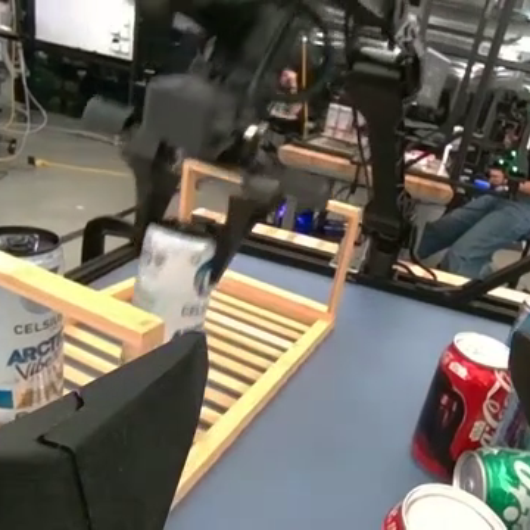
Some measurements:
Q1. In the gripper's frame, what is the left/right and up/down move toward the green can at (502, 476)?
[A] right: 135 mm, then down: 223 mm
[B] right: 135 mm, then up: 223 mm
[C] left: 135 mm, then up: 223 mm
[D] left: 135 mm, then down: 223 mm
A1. [A]

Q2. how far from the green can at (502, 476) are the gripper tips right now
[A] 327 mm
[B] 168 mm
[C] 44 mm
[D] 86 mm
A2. [A]

